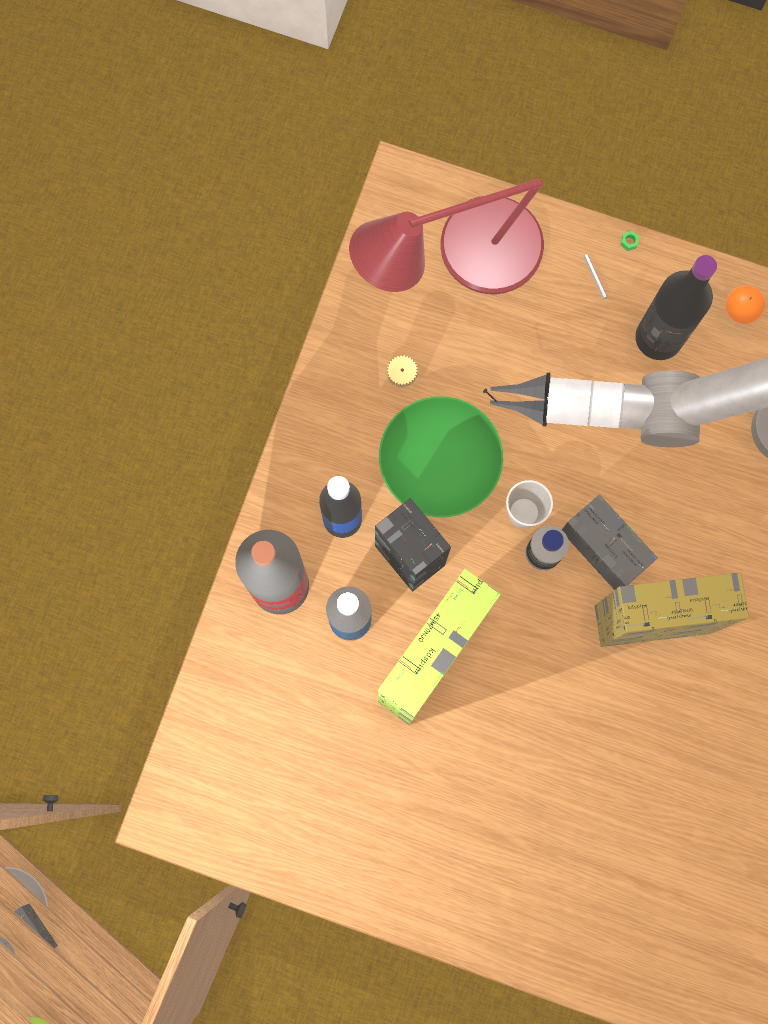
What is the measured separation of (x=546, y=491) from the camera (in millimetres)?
1963

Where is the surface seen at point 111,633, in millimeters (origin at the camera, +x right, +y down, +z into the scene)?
(-588, 262, 2856)

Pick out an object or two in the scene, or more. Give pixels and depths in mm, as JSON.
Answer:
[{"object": "cup", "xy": [528, 504], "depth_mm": 2030}]

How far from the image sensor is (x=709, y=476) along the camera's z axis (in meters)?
2.045

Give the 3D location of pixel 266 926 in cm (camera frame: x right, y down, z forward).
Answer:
(-24.3, 85.8, 274.0)

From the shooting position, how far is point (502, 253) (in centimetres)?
209.4

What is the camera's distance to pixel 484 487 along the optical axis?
201.2 cm

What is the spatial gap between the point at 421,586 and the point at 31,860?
1254 millimetres

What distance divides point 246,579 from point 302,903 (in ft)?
1.661

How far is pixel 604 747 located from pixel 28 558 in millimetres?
1458

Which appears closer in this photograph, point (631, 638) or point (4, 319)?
point (631, 638)

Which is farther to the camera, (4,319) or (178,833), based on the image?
(4,319)

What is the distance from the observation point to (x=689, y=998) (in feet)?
6.222

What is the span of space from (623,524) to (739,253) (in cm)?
132.2

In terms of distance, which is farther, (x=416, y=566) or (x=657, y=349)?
(x=657, y=349)

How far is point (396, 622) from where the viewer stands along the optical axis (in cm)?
199.8

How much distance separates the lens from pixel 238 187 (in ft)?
10.026

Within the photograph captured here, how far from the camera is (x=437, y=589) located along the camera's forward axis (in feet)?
6.589
